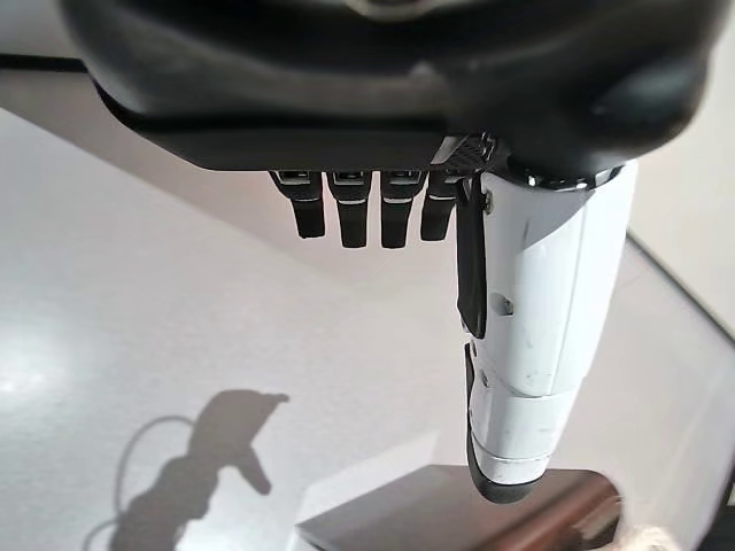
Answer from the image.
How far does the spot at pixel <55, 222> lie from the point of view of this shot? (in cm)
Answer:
65.2 cm
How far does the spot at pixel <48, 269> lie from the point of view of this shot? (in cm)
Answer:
60.9 cm
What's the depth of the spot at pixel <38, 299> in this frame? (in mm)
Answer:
581 mm
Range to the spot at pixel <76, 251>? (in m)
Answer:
0.641 m
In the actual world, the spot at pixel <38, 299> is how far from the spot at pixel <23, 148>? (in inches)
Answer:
12.8 in
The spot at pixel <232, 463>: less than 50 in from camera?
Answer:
Yes
